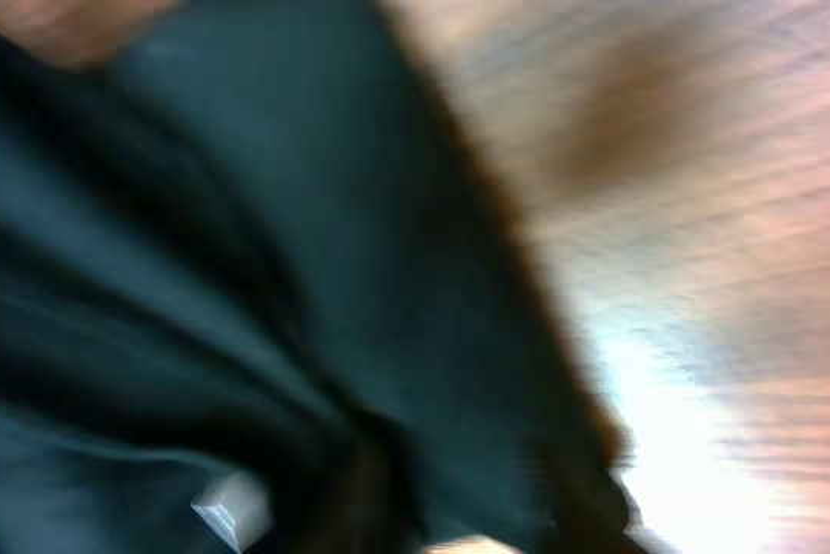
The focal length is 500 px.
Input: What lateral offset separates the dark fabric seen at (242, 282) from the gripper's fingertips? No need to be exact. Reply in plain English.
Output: Approximately 6 centimetres left.
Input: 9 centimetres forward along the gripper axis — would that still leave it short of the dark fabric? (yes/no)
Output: no
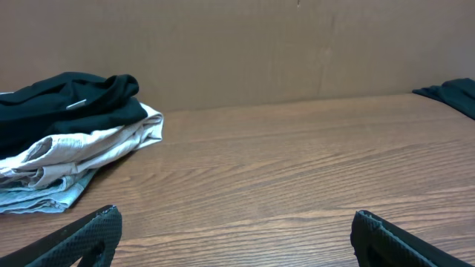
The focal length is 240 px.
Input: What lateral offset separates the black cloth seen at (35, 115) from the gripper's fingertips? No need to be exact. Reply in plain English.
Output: Approximately 27 centimetres left.
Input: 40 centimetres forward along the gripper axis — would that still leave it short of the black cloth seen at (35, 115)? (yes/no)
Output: no
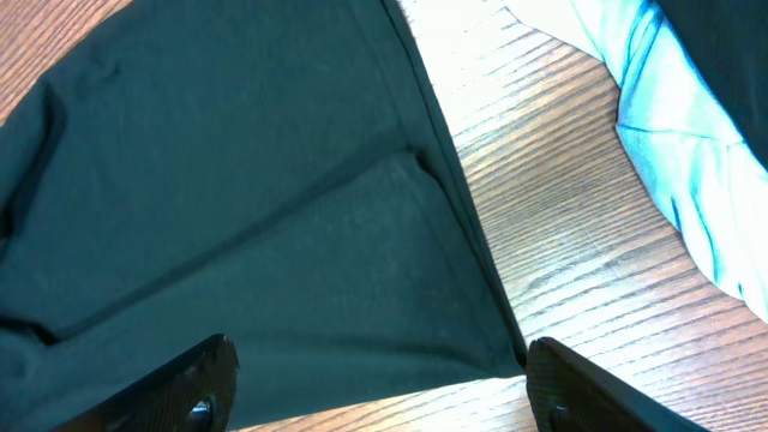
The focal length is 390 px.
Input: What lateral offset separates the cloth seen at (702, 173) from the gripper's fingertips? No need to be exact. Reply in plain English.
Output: Approximately 16 centimetres right.
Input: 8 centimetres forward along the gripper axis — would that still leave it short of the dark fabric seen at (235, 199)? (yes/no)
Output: yes
